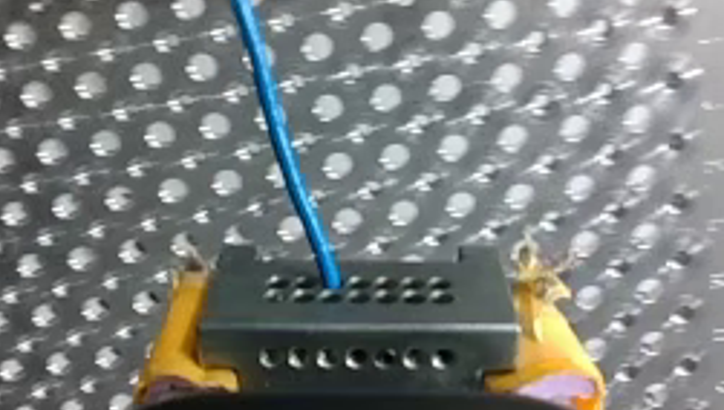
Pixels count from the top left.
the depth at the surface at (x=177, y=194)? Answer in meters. Approximately 0.317 meters.
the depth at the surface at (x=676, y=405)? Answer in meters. Approximately 0.337 meters.
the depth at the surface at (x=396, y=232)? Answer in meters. Approximately 0.329 meters.
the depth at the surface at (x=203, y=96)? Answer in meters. Approximately 0.310 meters.
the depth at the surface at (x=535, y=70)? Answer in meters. Approximately 0.312 meters.
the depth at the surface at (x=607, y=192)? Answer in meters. Approximately 0.320 meters.
